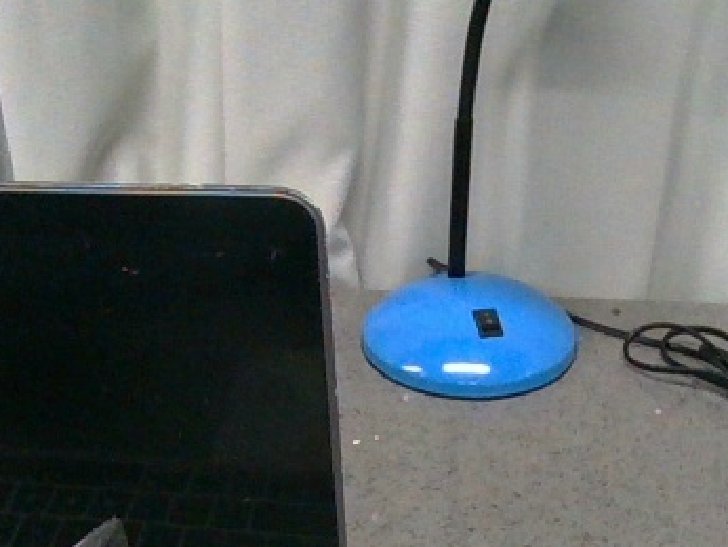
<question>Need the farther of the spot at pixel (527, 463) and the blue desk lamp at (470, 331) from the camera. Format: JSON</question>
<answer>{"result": "blue desk lamp at (470, 331)"}</answer>
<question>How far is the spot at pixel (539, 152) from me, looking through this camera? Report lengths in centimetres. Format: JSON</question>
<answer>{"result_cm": 59.2}</answer>
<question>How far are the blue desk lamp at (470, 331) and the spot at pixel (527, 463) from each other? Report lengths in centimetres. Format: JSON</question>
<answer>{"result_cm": 10.9}</answer>
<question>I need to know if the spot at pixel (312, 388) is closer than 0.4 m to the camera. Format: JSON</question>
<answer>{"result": true}</answer>
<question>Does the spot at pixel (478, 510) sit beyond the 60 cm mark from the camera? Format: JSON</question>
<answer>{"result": false}</answer>
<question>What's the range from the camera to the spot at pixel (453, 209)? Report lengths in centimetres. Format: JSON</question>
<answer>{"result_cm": 57.2}</answer>
